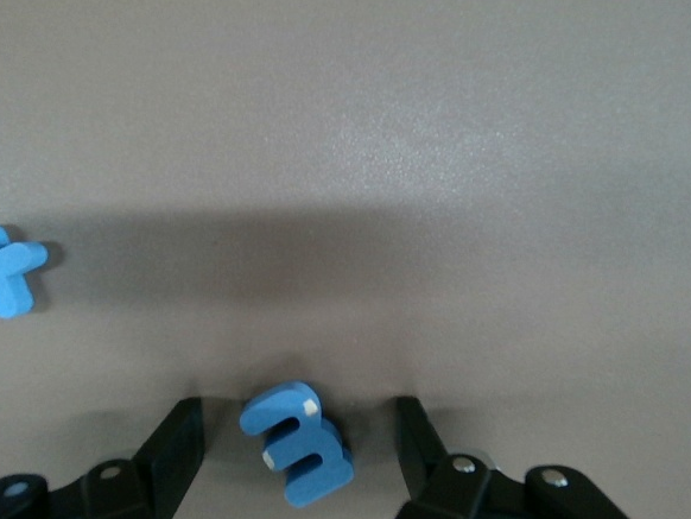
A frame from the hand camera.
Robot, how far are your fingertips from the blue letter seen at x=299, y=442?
21 millimetres from the fingertips.
